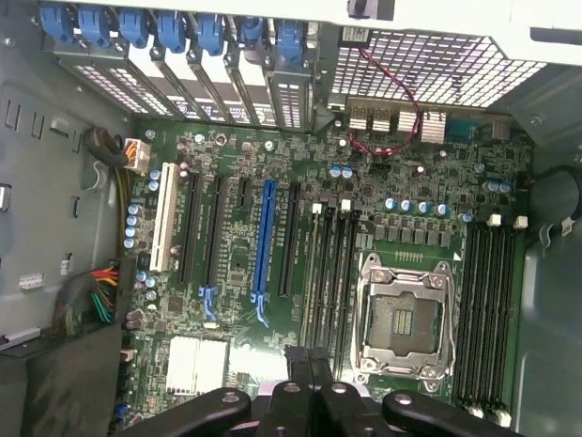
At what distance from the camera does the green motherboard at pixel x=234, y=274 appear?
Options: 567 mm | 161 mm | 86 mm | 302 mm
302 mm
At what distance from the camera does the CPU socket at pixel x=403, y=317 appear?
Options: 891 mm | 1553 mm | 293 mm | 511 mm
293 mm
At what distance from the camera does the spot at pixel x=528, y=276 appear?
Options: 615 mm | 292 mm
292 mm
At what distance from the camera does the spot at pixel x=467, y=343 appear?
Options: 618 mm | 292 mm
292 mm
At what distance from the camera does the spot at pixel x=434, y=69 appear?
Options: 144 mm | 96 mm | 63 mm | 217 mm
217 mm
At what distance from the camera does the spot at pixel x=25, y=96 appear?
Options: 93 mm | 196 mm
196 mm
